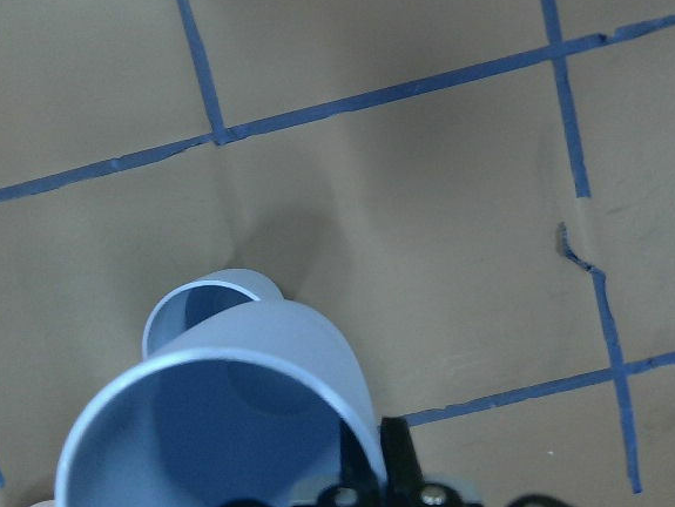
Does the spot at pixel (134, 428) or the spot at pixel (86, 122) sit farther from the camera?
The spot at pixel (86, 122)

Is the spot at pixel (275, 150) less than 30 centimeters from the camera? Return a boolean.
False

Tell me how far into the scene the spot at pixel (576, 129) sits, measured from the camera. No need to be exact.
Approximately 38 centimeters

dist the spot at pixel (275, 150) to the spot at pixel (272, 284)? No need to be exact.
Approximately 10 centimeters

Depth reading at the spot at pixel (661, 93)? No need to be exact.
Approximately 38 centimeters

